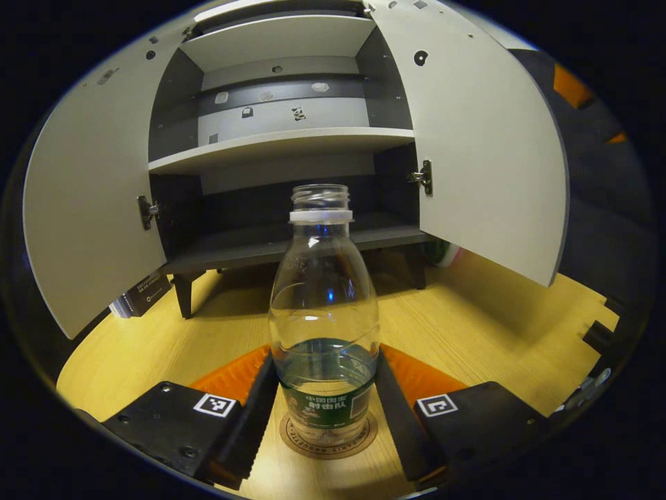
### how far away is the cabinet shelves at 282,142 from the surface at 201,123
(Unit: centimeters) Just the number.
40.4

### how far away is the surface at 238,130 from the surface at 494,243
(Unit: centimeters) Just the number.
63.6

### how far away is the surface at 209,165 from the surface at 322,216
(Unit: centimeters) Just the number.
39.2

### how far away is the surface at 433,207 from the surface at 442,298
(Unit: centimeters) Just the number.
18.9

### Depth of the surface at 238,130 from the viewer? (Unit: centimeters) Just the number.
48.5

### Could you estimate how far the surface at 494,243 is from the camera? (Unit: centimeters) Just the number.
20.4

